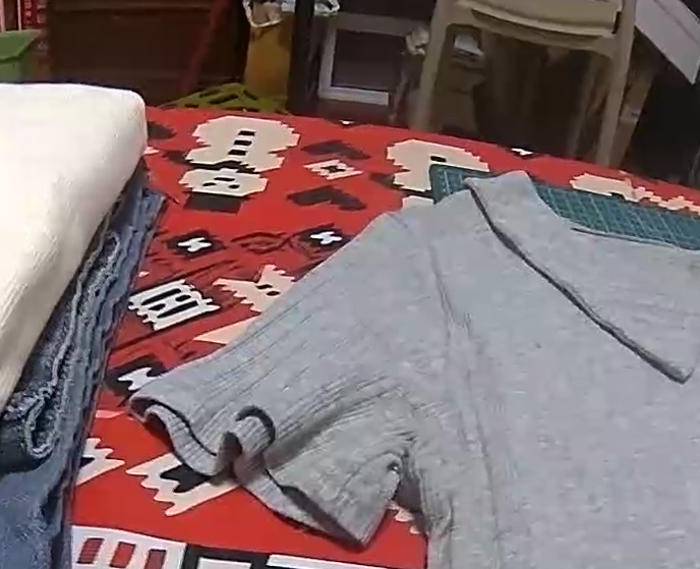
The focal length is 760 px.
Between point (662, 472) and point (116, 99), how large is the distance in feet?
0.96

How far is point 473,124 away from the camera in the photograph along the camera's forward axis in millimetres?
1808

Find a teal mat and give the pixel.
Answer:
(654, 225)

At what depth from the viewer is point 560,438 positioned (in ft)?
0.93

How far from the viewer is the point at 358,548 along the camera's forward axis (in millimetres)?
235

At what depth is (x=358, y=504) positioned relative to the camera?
23.1 centimetres

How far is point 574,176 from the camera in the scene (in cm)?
52.5

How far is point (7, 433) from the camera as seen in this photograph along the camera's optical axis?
21.3cm

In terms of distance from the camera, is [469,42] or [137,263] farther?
[469,42]

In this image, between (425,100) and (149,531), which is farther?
(425,100)

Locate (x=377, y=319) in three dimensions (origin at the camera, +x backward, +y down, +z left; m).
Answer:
(-0.332, 0.015, -0.012)

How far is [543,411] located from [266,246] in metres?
0.17

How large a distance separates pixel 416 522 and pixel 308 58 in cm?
156.7

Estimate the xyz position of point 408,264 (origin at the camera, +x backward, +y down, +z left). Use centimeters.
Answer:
(-36.8, -1.0, -2.8)

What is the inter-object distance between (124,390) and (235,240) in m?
0.12

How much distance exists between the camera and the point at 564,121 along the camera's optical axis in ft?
5.48

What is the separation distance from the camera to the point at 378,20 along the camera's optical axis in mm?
1881

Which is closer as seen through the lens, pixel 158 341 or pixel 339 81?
pixel 158 341
